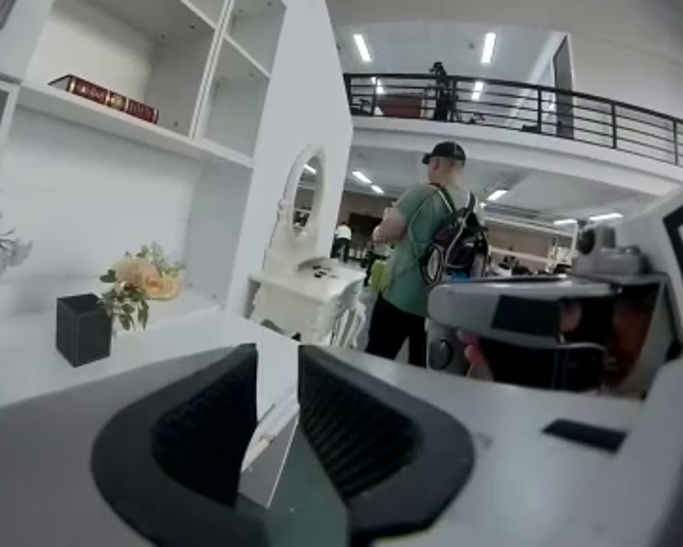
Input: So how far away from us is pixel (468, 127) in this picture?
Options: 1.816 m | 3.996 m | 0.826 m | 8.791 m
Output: 3.996 m
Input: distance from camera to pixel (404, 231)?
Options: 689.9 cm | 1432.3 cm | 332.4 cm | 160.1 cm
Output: 160.1 cm
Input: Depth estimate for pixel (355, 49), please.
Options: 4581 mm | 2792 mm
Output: 4581 mm
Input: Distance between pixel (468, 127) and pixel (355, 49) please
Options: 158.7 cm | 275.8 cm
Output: 275.8 cm
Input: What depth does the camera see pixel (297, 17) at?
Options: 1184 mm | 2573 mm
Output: 1184 mm
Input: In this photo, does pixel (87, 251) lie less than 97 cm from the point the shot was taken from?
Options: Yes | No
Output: Yes
